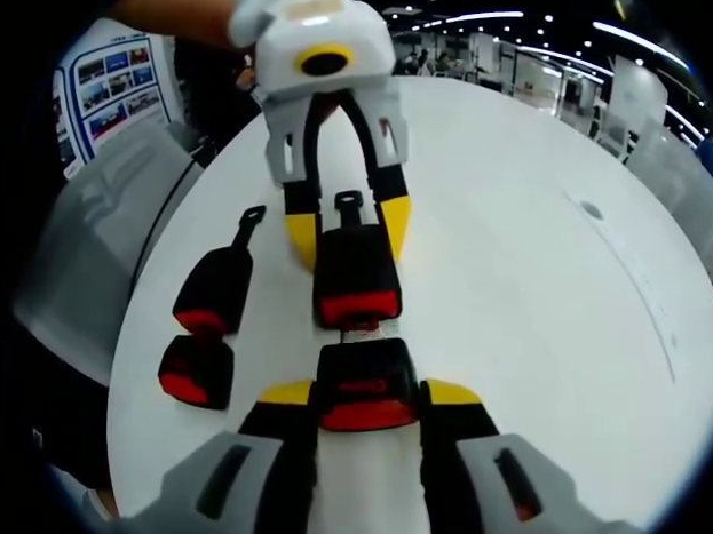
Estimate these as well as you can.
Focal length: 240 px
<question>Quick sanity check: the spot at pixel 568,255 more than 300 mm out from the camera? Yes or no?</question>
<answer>no</answer>
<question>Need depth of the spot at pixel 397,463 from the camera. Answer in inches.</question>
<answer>roughly 3.7 in</answer>
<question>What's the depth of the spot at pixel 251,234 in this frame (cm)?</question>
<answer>roughly 22.3 cm</answer>
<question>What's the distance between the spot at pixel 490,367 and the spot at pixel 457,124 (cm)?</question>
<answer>roughly 47.3 cm</answer>
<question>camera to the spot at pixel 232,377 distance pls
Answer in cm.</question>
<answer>roughly 13.3 cm</answer>
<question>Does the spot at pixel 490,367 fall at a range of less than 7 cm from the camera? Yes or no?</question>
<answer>no</answer>
